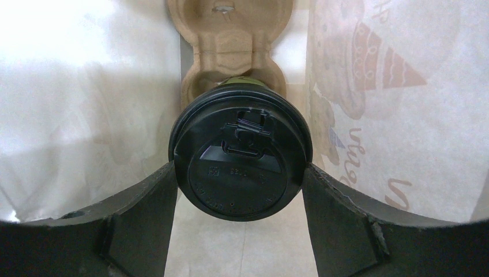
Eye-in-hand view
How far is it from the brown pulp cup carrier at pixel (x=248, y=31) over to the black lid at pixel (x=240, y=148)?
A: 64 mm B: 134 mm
B
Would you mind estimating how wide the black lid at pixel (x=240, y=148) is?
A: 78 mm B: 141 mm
A
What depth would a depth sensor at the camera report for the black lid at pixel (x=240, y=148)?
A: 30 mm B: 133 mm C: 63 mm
B
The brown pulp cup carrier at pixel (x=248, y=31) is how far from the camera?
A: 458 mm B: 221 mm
B
